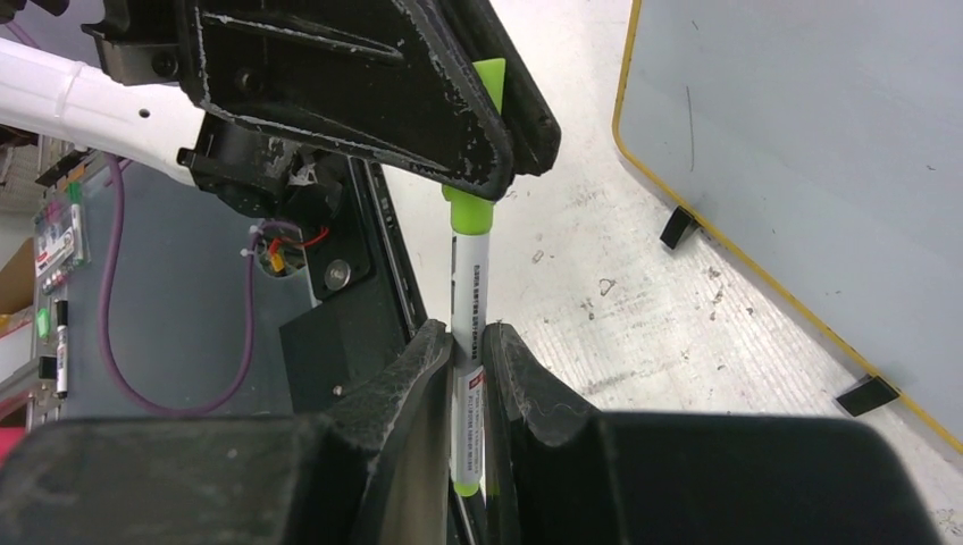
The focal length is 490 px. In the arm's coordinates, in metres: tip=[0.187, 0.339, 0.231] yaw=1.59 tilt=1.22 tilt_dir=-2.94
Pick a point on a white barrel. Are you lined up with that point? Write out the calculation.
White barrel: at (469, 284)
Where the gripper would land, going straight down: (613, 386)
Error right in the image ≈ 0.009 m (measured in the arm's xy plane; from this camera angle, the point appears left of the landing spot)
Error up in the image ≈ 0.009 m
Image right, in the arm's axes = (cos(yaw), sin(yaw)) = (cos(1.59), sin(1.59)) = (-0.019, 1.000)
Image up, in the arm's axes = (-sin(yaw), cos(yaw)) = (-1.000, -0.019)
Move = error right * image right + error up * image up = 0.009 * (-0.019, 1.000) + 0.009 * (-1.000, -0.019) = (-0.009, 0.009) m
Goal = tip + move = (0.187, 0.339) + (-0.009, 0.009) = (0.178, 0.348) m
Distance to move = sqrt((-0.009)^2 + 0.009^2) = 0.013 m
Lined up (within 0.02 m)? 0.013 < 0.02, so yes
